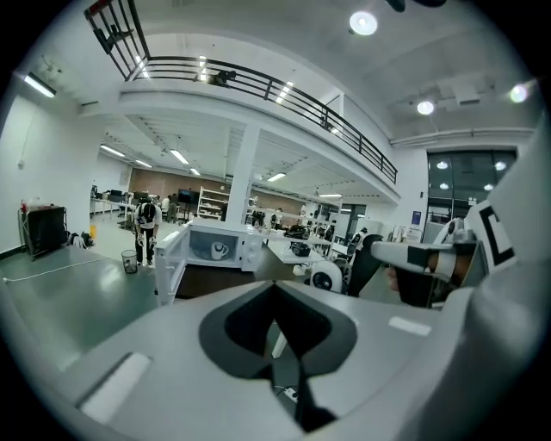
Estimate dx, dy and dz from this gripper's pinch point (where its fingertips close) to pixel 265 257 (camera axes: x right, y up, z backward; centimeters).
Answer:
(-7.3, -24.9, -96.9)

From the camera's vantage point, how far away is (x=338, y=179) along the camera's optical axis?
376.4cm

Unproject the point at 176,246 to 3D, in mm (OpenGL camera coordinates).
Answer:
(-394, -103, -454)

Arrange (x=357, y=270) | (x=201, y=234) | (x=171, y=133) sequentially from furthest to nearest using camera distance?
(x=171, y=133)
(x=357, y=270)
(x=201, y=234)

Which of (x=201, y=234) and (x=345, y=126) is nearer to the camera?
(x=201, y=234)

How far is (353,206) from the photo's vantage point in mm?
5531

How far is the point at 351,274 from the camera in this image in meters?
1.106

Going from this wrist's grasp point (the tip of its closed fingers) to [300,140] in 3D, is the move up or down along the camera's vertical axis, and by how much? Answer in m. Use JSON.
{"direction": "up", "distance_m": 1.341}

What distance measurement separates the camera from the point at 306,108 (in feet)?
6.559

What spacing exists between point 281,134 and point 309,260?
2270mm

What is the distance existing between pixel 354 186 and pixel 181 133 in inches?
204.64

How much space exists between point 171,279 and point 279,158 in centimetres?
338.4

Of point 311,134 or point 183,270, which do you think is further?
point 311,134

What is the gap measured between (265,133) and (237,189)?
3.238ft

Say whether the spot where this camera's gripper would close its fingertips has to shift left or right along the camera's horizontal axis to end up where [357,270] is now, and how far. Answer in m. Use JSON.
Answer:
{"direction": "right", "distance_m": 0.774}

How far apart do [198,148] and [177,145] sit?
0.629 meters

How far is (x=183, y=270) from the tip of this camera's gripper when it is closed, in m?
0.674

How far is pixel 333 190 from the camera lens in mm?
4857

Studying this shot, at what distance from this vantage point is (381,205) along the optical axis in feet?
13.990

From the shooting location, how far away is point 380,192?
3.062 metres

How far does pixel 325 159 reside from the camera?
2213 millimetres

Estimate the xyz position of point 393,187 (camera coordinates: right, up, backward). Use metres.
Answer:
(3.686, 1.053, -3.120)

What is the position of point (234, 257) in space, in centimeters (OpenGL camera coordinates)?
(-23.1, -21.9, -74.7)

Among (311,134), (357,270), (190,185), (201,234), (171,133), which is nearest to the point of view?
(201,234)

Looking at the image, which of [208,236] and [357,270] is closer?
[208,236]

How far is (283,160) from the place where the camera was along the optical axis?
3.279 m

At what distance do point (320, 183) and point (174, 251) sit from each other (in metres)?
4.899
